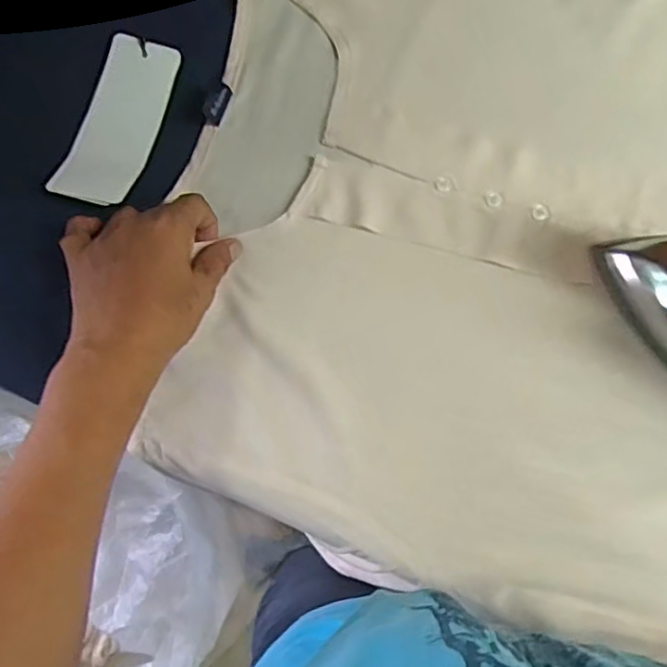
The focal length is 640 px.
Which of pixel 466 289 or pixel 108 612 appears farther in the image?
pixel 108 612

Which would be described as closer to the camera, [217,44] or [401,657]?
[401,657]

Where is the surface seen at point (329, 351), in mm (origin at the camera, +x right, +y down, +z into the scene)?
(-3, 11, 392)

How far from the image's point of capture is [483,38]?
1.413ft

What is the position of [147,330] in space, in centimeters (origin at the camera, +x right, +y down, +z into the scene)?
(-9.5, -0.2, 32.5)

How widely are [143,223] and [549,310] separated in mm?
250

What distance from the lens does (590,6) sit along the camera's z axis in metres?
0.438

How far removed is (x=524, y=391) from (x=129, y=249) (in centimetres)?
24.8

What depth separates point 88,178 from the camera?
39.9 centimetres

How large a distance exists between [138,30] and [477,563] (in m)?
0.400

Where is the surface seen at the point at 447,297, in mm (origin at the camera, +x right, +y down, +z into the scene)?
(72, -23, 401)

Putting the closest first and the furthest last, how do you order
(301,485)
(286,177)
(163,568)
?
1. (301,485)
2. (286,177)
3. (163,568)

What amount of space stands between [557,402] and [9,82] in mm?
429

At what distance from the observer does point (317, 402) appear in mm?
386

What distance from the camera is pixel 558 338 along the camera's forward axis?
1.308ft

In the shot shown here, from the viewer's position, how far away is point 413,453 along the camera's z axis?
387mm

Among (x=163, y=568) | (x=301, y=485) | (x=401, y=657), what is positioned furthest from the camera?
(x=163, y=568)

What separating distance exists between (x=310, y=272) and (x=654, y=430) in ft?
0.762

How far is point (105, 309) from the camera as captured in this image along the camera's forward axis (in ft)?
1.076

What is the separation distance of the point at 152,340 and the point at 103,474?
0.229 ft

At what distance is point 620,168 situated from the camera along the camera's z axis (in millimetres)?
415

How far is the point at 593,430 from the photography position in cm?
38.9

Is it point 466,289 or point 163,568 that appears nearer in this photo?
point 466,289
